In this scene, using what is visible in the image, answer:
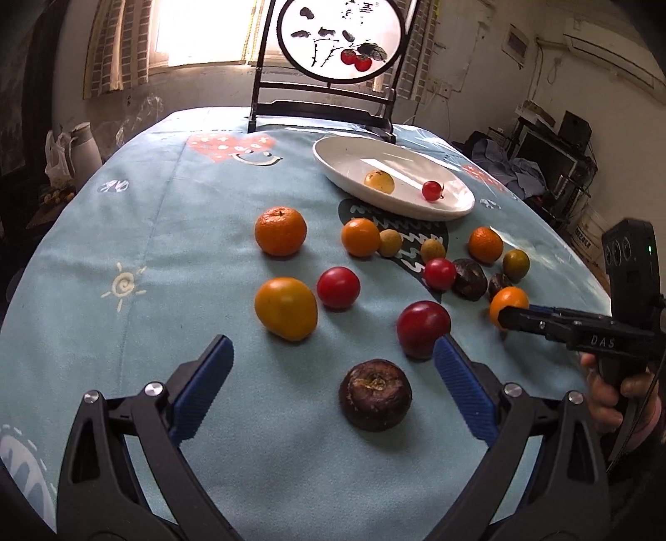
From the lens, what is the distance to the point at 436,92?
1123mm

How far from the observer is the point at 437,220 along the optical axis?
294 millimetres

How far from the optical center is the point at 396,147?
45.1 centimetres

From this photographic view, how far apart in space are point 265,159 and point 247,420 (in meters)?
0.348

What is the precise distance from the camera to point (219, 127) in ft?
1.495

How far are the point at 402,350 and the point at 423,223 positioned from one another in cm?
19.1

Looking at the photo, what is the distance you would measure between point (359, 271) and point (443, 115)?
1472 mm

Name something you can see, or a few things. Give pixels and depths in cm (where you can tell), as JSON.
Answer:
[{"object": "black-framed round screen", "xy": [333, 104]}, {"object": "yellowish fruit", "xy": [379, 182], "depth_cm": 29.4}, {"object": "white oval plate", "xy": [354, 160], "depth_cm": 40.9}, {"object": "yellow tomato", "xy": [285, 308], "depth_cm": 14.4}, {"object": "blue tablecloth", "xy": [167, 250], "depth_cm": 18.9}, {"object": "cherry tomato", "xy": [432, 190], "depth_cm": 33.8}]

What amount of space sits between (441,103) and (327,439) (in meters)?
1.600

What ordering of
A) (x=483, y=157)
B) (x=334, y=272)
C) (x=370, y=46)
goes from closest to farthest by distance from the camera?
(x=334, y=272) → (x=370, y=46) → (x=483, y=157)

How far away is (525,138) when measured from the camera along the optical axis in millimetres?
1180

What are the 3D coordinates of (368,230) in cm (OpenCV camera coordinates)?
(3.1, -2.9, 22.3)

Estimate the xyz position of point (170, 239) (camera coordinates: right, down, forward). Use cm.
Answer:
(-14.7, -2.2, 19.8)

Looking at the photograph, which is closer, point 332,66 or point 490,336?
point 490,336

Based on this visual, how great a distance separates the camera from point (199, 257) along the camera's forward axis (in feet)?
0.634

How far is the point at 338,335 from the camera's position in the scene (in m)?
0.169

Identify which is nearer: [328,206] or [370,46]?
[328,206]

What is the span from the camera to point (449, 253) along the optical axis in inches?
10.88
